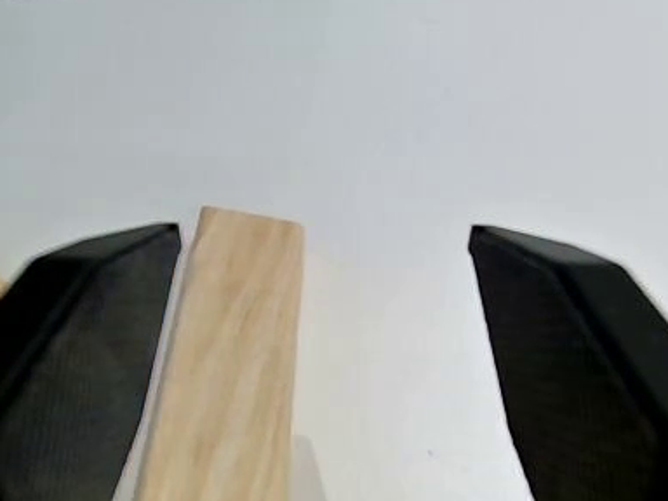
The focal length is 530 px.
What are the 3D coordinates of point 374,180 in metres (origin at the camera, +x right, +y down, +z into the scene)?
(0.016, -0.028, 0.209)

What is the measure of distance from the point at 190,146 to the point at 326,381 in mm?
113

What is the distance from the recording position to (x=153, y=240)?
0.086 m

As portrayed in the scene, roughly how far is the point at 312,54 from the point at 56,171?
128 millimetres

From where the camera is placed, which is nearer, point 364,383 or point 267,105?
point 364,383

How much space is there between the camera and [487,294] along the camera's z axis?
9.5 cm

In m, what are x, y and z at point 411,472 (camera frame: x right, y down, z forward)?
(0.021, 0.061, 0.150)

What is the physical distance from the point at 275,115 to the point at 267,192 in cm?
4.4

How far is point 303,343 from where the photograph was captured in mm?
170

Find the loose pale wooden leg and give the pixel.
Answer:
[232, 373]

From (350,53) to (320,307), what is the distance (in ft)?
0.458

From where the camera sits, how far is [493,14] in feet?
0.910

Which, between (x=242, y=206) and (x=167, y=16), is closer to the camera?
(x=242, y=206)

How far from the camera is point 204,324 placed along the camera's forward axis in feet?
0.488

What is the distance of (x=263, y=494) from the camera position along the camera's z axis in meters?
0.126

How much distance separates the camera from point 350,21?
27.0 centimetres

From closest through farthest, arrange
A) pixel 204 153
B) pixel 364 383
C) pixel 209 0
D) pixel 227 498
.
pixel 227 498 < pixel 364 383 < pixel 204 153 < pixel 209 0

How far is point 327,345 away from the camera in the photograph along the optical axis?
0.170 m
